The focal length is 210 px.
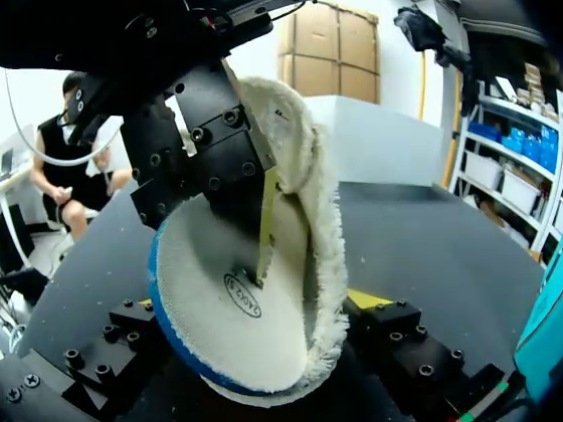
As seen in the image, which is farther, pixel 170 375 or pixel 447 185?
pixel 447 185

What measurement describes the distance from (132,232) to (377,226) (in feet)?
0.870

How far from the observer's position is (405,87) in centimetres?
118.2

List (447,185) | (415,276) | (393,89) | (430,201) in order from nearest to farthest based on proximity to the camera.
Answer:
1. (415,276)
2. (430,201)
3. (393,89)
4. (447,185)

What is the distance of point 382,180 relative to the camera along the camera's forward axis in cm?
37.4

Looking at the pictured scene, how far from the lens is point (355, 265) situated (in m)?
0.164

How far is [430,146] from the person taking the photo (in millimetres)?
362

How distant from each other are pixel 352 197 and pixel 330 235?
21.3cm

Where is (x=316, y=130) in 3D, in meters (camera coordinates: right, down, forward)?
(0.021, -0.048, 0.119)

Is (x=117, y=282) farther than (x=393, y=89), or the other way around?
(x=393, y=89)

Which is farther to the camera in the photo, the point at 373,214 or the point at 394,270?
the point at 373,214

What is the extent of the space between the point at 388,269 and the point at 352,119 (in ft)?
0.803

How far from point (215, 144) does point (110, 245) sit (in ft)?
0.574

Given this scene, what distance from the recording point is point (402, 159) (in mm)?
362

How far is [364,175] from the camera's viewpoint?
36.0 cm

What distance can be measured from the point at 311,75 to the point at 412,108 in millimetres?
760

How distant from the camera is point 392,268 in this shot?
162 mm

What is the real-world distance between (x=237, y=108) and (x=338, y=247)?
0.074 metres

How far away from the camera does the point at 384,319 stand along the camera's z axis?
6.8 centimetres

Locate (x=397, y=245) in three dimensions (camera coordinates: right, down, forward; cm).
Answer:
(12.0, 3.5, 19.4)

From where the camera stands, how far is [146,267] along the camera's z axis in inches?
5.44

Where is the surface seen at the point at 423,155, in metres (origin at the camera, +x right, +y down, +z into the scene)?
(0.304, -0.119, 0.369)

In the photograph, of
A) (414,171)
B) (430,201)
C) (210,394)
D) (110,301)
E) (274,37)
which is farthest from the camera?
(274,37)
